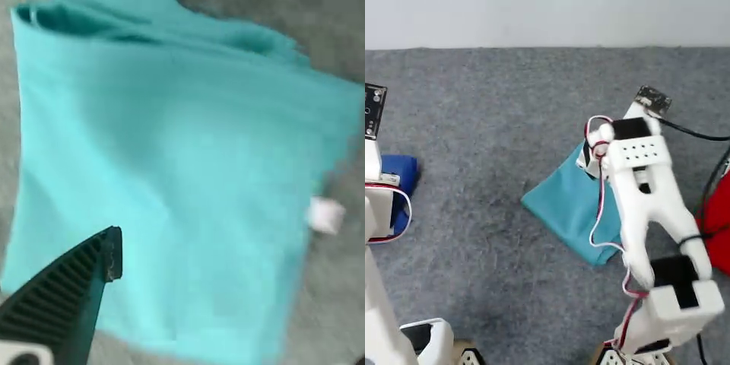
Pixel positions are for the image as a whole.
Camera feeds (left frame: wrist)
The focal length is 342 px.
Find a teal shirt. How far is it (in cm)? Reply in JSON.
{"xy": [185, 168], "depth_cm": 17.6}
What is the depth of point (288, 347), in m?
0.19
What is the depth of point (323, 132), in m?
0.16
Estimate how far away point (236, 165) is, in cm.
17.1
